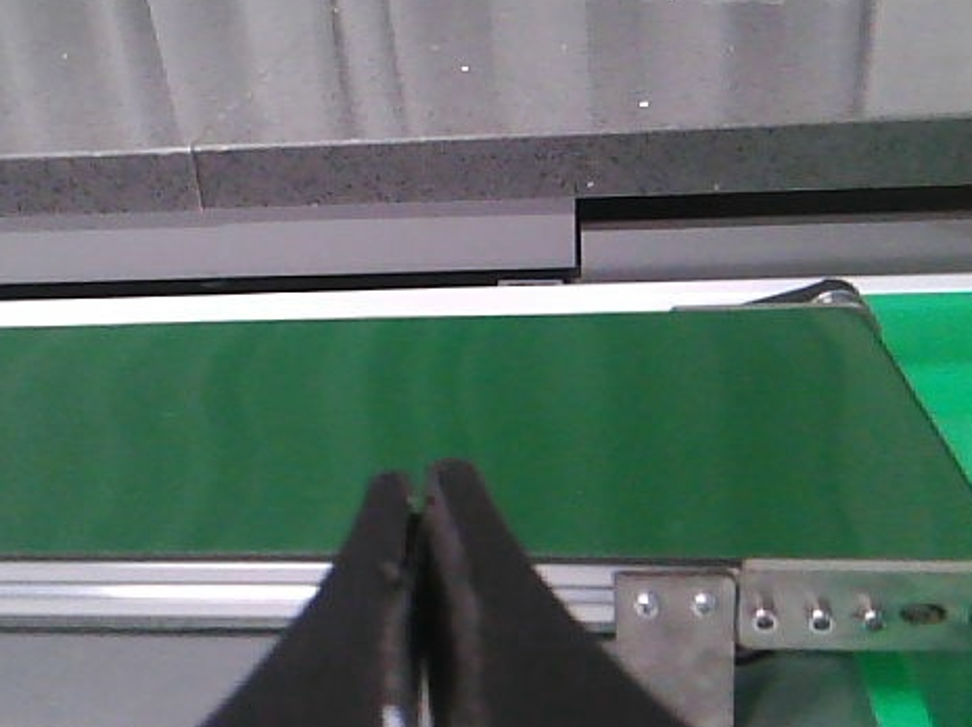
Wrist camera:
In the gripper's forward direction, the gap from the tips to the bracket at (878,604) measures 5 inches.
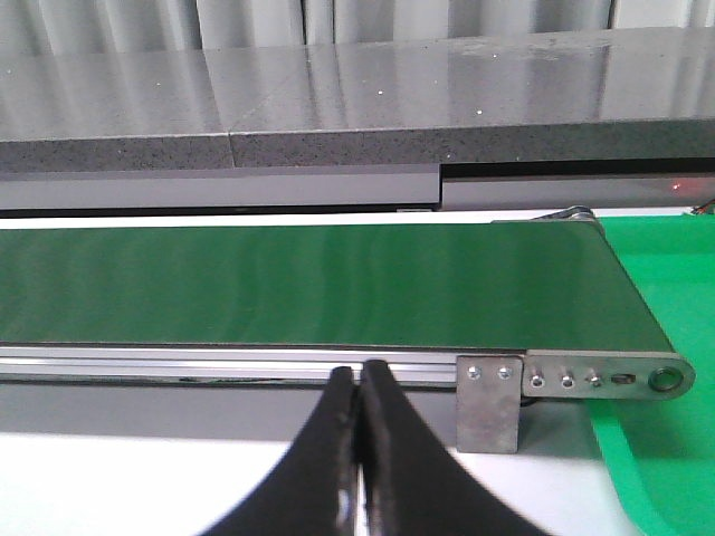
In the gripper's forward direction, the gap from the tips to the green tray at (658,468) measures 6 inches.
